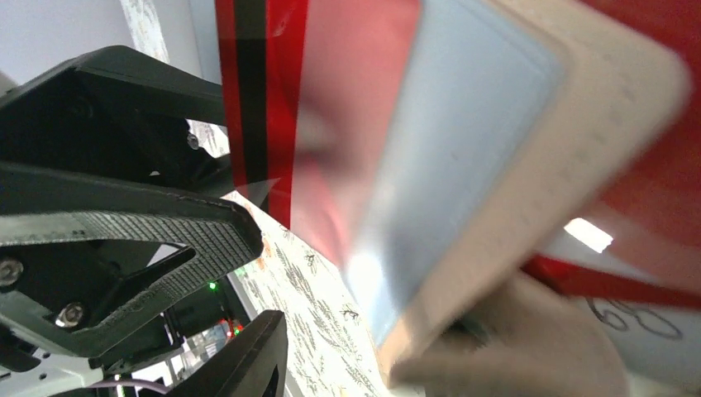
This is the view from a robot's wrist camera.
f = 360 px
Give me the range from the camera to pixel <193, 285>. Report lengths in centimeters.
=> 9.5
Let me check the distance from pixel <473, 287> to pixel <126, 184>. Report lengths in centimeters.
=> 7.8
is pixel <247, 165> behind pixel <473, 287> depth-wise
True or false?
=> true
Okay, pixel <614, 217> versus pixel <379, 126>: which one's closer to the camera?
=> pixel <614, 217>
Report the depth value at pixel <126, 184>. Report lengths in centimeters.
=> 8.0
What's the distance to pixel <386, 230> from the camera position (centimeters)?
=> 8.4
